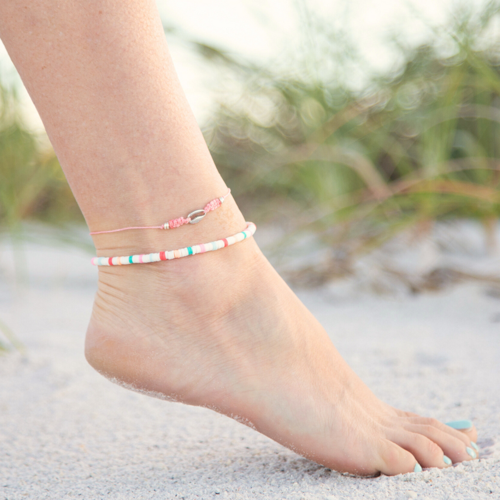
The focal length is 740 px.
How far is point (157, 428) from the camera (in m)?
0.469
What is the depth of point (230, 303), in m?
0.422
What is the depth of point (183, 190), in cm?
40.5
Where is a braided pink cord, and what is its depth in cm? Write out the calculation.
Position in the image: (173, 221)
Endpoints: (91, 234), (229, 194)
Apparent span = √((229 − 91)² + (234 − 194)²) = 144 px
Actual span ≈ 7.9 cm
Distance = focal length × actual span / apparent span = 740 × 7.9 / 144 = 40.6 cm
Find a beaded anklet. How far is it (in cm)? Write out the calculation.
Position in the image: (177, 252)
Endpoints: (93, 264), (253, 234)
Apparent span = √((253 − 93)² + (264 − 234)²) = 163 px
Actual span ≈ 9.0 cm
Distance = focal length × actual span / apparent span = 740 × 9.0 / 163 = 40.9 cm
